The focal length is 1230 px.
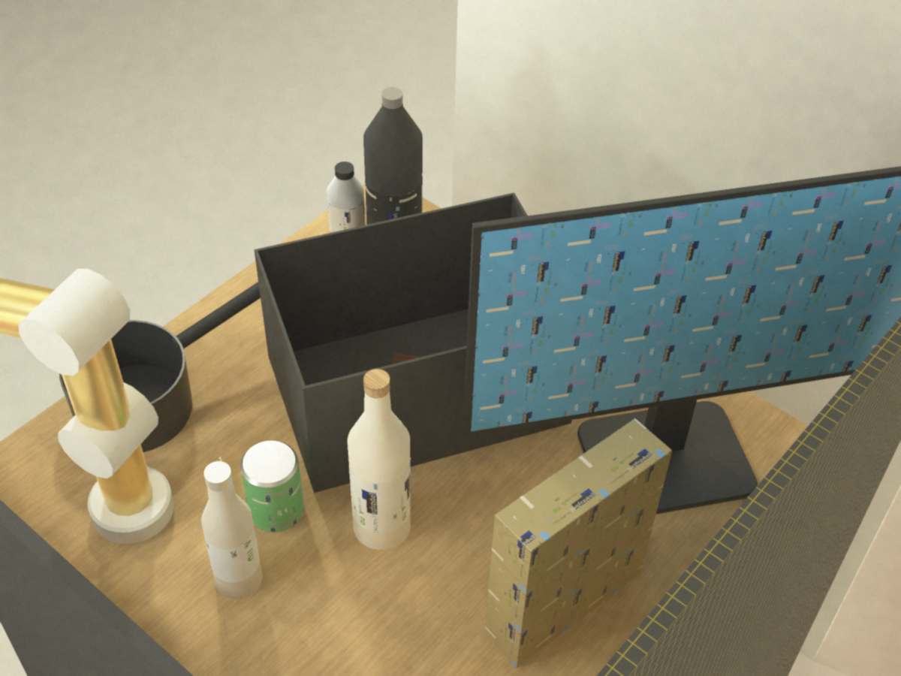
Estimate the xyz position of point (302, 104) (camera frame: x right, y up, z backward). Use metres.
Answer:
(-0.439, 0.691, -3.637)

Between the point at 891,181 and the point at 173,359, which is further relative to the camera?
the point at 173,359

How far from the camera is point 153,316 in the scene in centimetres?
304.9

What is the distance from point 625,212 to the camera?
1.332m

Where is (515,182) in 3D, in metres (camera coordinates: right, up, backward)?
(0.118, 0.282, -2.230)

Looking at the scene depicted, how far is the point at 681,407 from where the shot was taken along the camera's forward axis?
1.640 metres

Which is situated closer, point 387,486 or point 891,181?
point 891,181

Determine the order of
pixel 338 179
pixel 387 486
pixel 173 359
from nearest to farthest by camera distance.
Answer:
pixel 387 486
pixel 173 359
pixel 338 179

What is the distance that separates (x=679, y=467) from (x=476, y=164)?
81.1cm

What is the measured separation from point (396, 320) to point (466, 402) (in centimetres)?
37.5

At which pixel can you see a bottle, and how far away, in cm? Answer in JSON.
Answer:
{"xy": [379, 469], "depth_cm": 147.6}

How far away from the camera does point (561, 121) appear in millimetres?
2057

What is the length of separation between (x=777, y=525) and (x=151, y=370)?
977 millimetres

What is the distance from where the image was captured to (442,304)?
187.2cm

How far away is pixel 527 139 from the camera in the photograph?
2.141 m

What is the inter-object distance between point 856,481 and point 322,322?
2.548 ft

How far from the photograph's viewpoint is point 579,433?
1.732 metres

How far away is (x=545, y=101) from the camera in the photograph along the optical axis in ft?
6.745
